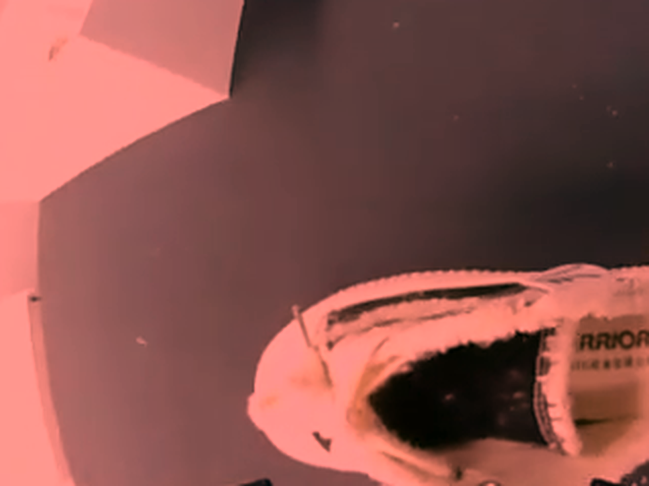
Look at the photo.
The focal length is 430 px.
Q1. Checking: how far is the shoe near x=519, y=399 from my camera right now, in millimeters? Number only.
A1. 136

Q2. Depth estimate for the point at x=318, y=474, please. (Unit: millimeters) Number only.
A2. 257

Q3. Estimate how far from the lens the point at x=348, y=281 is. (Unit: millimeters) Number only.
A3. 254

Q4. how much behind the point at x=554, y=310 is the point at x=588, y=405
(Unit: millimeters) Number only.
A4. 34

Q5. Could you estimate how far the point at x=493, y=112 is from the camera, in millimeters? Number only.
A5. 223

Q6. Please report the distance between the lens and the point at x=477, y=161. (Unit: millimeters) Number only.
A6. 224

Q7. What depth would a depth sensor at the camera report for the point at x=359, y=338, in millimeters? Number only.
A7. 166

